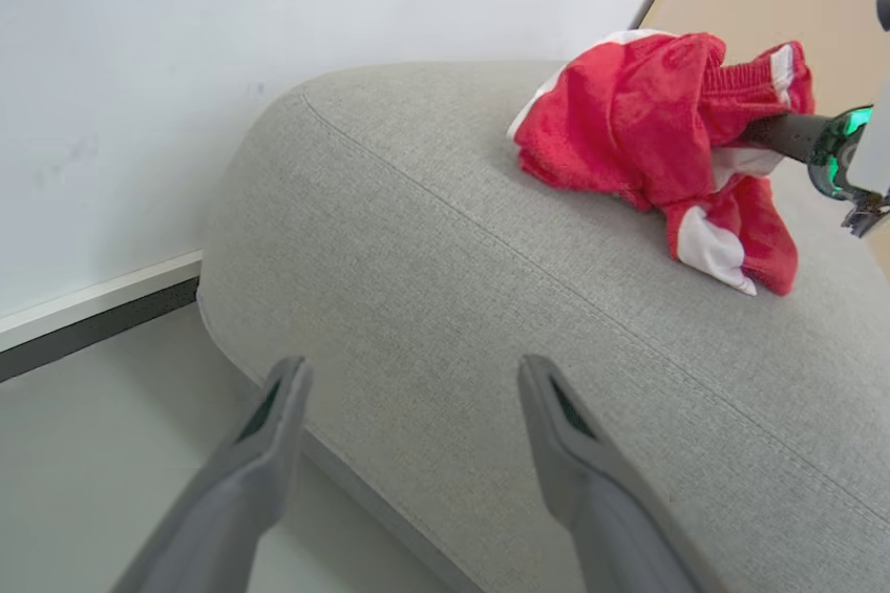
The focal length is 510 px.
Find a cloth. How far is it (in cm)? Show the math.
Location: (627, 126)
Edge pixels: (515, 141), (773, 168)
Apparent size = sqrt((773 - 515)^2 + (168 - 141)^2) = 259 px
True size: about 14.5 cm
Depth = focal length * true size / apparent size = 510 * 14.5 / 259 = 28.6 cm
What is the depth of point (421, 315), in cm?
31.4
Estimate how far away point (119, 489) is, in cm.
43.1
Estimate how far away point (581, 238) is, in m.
0.30
